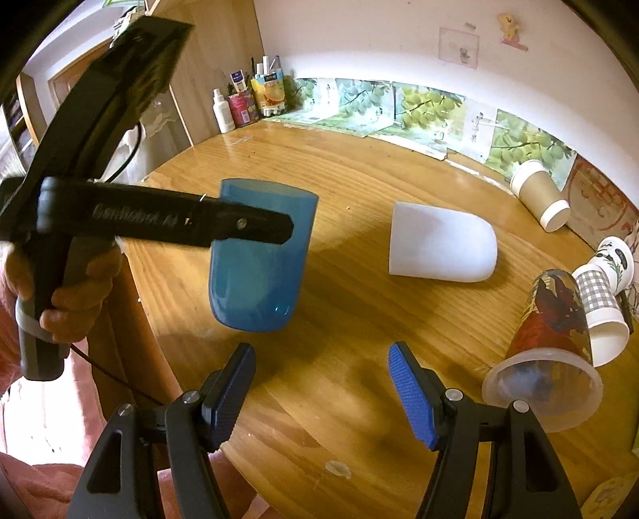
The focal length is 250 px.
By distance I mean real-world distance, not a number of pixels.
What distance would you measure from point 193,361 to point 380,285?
0.587 feet

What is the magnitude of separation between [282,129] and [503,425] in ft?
1.988

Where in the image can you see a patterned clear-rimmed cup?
(551, 343)

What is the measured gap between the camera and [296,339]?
0.631 ft

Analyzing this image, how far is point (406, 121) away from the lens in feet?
1.355

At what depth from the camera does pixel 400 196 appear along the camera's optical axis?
11.15 inches

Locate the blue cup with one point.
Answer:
[260, 260]

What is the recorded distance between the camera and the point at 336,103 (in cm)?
49.6

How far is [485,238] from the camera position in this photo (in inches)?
6.47

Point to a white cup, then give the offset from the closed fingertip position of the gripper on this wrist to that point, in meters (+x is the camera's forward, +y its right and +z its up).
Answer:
(443, 247), offset (0.040, 0.089, 0.062)

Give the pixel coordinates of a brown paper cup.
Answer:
(539, 195)

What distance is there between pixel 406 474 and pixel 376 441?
0.035 meters

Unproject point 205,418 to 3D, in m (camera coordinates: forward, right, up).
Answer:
(0.066, -0.039, -0.045)

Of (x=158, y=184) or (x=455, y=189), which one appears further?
(x=158, y=184)

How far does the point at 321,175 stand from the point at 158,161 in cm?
57.6

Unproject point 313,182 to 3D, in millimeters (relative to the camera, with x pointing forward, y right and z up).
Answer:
(320, -14, 136)

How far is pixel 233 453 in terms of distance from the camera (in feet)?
0.463

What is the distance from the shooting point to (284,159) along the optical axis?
14.95 inches

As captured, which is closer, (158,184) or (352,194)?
(352,194)

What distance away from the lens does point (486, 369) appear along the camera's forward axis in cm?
15.5

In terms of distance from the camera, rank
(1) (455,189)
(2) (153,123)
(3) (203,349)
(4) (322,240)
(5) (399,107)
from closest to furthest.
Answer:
1. (3) (203,349)
2. (4) (322,240)
3. (1) (455,189)
4. (5) (399,107)
5. (2) (153,123)
